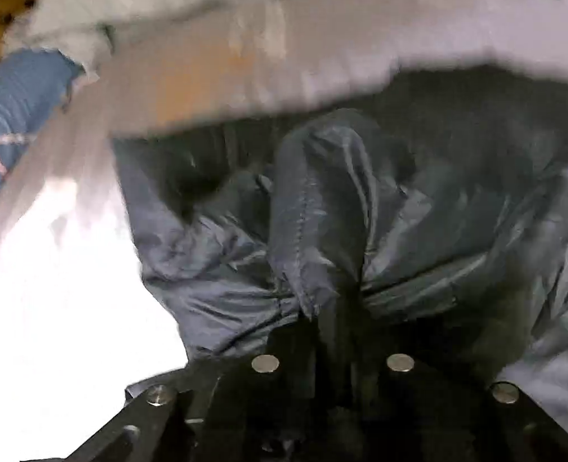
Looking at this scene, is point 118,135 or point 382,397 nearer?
point 382,397

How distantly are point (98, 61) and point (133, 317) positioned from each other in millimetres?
520

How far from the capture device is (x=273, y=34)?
40.0 centimetres

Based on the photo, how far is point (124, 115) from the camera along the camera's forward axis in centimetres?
35.4

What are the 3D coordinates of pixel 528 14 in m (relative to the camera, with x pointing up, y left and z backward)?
(0.324, -0.358, -0.341)

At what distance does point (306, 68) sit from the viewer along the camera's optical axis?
1.109ft

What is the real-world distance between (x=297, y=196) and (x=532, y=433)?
0.425 feet

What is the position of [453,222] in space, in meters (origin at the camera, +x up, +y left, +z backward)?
(0.004, -0.085, -0.158)

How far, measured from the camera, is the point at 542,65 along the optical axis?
275 millimetres

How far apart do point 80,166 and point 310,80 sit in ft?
0.84

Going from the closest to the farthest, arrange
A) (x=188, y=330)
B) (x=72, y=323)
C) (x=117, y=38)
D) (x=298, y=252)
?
(x=298, y=252) → (x=188, y=330) → (x=72, y=323) → (x=117, y=38)

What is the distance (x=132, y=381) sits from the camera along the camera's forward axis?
0.17 m

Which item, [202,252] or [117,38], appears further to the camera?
[117,38]

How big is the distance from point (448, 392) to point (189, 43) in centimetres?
51.8

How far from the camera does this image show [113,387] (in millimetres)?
172

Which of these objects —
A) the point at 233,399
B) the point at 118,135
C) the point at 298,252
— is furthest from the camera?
the point at 118,135

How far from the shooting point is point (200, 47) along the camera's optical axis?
0.42 meters

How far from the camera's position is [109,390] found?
0.563 feet

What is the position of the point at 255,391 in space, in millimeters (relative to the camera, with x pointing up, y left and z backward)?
(-36, 7, -72)

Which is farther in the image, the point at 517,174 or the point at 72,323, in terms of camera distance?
the point at 72,323

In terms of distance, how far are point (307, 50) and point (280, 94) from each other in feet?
0.33

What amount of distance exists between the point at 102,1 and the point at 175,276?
556mm

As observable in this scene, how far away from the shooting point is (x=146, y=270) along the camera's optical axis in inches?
7.01
